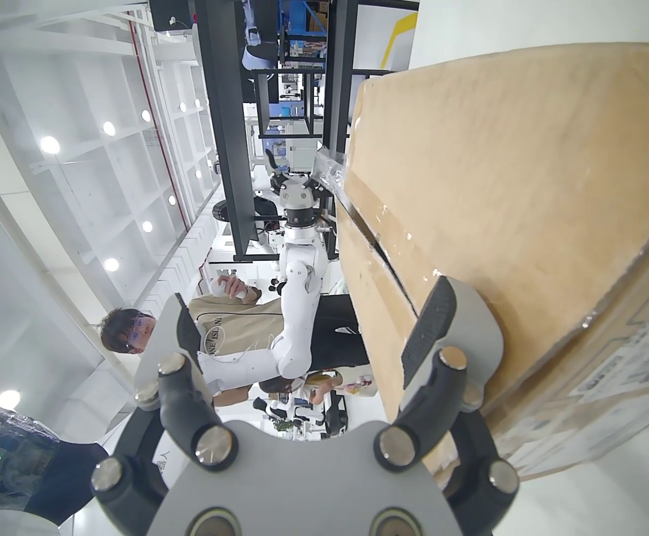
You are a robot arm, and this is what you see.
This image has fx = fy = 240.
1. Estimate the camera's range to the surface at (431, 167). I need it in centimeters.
12.6 cm
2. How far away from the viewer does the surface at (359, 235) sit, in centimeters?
25.4 cm
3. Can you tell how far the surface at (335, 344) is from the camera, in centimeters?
101.3 cm
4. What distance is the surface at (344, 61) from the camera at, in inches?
22.5 in
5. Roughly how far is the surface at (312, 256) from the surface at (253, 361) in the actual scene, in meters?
0.328 m
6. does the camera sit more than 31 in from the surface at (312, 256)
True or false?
false
